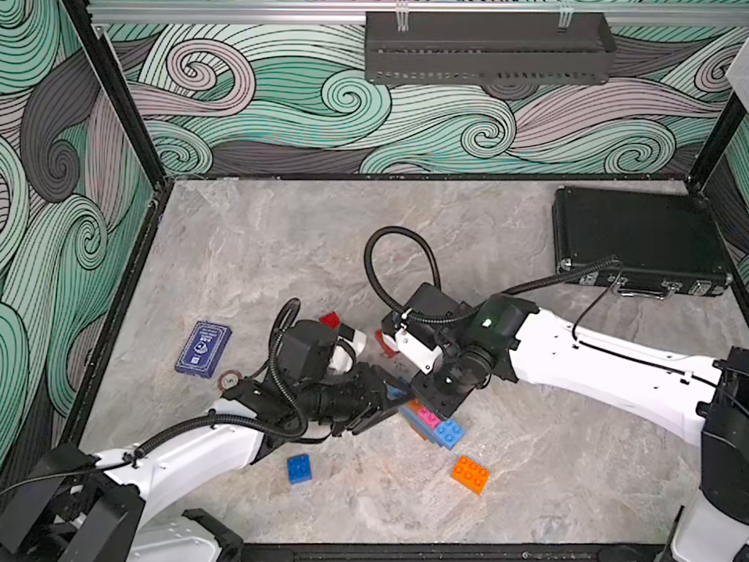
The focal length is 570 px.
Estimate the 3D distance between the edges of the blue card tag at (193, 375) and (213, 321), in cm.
9.4
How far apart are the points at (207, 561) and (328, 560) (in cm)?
21.2
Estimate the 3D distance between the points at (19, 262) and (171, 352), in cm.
26.9
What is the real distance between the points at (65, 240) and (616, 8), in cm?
101.3
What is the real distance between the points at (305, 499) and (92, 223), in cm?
62.3
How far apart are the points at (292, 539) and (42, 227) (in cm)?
60.8
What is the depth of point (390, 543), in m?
0.78
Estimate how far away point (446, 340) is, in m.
0.63
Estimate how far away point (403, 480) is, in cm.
83.8
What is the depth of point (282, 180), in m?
1.25
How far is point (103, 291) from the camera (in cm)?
106.8
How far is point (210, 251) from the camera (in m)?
1.11
